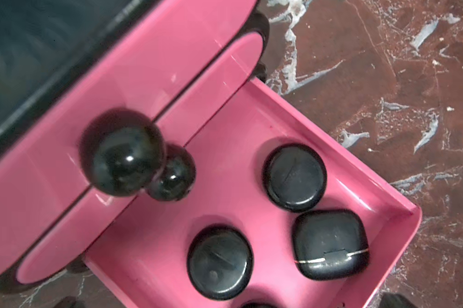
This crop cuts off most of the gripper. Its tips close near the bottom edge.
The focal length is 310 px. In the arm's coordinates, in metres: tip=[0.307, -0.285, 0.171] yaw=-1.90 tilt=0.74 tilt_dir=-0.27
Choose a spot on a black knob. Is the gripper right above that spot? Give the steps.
Black knob: pixel (123, 145)
Going straight down, the gripper lands at: (240, 261)
Gap right in the image ≈ -0.036 m
Gap up in the image ≈ 0.047 m
Image right, in the arm's axes = (cos(yaw), sin(yaw)) = (cos(-1.90), sin(-1.90)) = (-0.323, -0.946)
Image up, in the arm's axes = (-sin(yaw), cos(yaw)) = (0.946, -0.323)
Move = gap right · image right + gap up · image up = -0.036 · (-0.323, -0.946) + 0.047 · (0.946, -0.323) = (0.056, 0.019) m
Goal = tip + move = (0.307, -0.285) + (0.056, 0.019) = (0.363, -0.266) m
Distance to move = √(0.056² + 0.019²) = 0.059 m
Lined up (within 0.02 m)? 0.059 ≥ 0.02, so no
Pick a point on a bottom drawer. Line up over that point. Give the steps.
Bottom drawer: pixel (135, 257)
Going straight down, the gripper lands at: (240, 261)
Gap right in the image ≈ -0.081 m
Gap up in the image ≈ 0.000 m
Image right, in the arm's axes = (cos(yaw), sin(yaw)) = (cos(-1.90), sin(-1.90)) = (-0.323, -0.946)
Image up, in the arm's axes = (-sin(yaw), cos(yaw)) = (0.946, -0.323)
Move = gap right · image right + gap up · image up = -0.081 · (-0.323, -0.946) + 0.000 · (0.946, -0.323) = (0.026, 0.077) m
Goal = tip + move = (0.307, -0.285) + (0.026, 0.077) = (0.333, -0.208) m
Distance to move = √(0.026² + 0.077²) = 0.081 m
Lined up before the move (within 0.02 m)? 0.081 ≥ 0.02, so no
